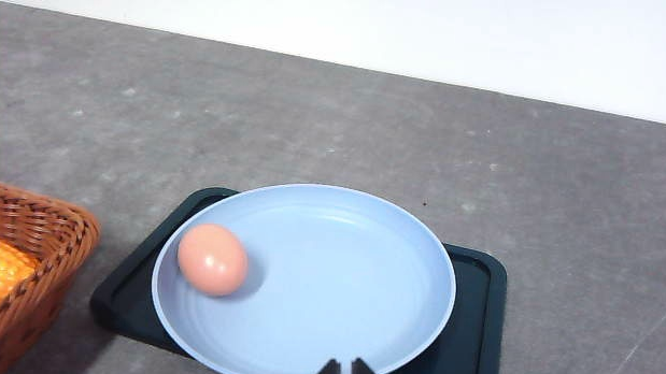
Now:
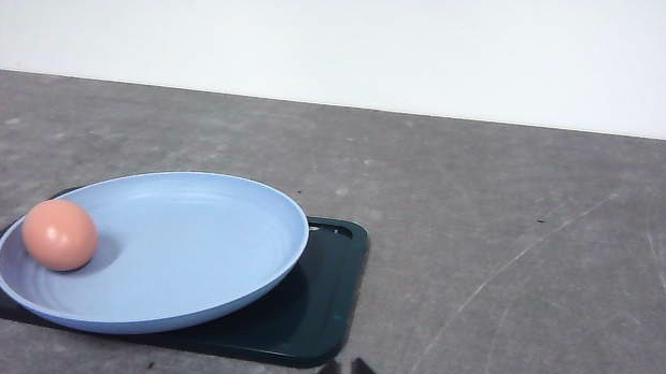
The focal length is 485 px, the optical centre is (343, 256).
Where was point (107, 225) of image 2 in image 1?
[244, 242]
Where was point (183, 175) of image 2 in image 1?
[315, 188]
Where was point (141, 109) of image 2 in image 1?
[251, 81]
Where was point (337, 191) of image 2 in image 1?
[464, 206]
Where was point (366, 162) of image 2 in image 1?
[492, 167]
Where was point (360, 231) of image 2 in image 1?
[499, 268]
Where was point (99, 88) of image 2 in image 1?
[206, 51]
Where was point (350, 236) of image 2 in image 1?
[487, 273]
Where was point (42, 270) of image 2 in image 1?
[192, 297]
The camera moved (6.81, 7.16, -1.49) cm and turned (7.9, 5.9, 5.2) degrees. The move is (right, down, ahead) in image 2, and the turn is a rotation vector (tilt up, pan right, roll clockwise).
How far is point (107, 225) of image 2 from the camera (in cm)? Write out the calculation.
Match in image 1: (244, 242)
Lens distortion: small
Corrected for the turn = (244, 242) rotated by (-7.9, -5.9, -5.2) degrees = (192, 321)
Parallax in y = 321 - 225 = 96 px
Pixels from centre = 321 - 256 = 65 px
Depth = (focal length × move down - pixels from centre × move ahead) / parallax = (485 × 7.16 - 65 × (-1.49)) / 96 = (3472.6 - (-96.85)) / 96 = 3569.45 / 96 = 37.2 cm
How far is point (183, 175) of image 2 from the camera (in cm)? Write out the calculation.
Match in image 1: (315, 188)
Lens distortion: small
Corrected for the turn = (315, 188) rotated by (-7.9, -5.9, -5.2) degrees = (262, 260)
Parallax in y = 260 - 175 = 85 px
Pixels from centre = 260 - 256 = 4 px
Depth = (focal length × move down - pixels from centre × move ahead) / parallax = (485 × 7.16 - 4 × (-1.49)) / 85 = (3472.6 - (-5.96)) / 85 = 3478.56 / 85 = 40.9 cm
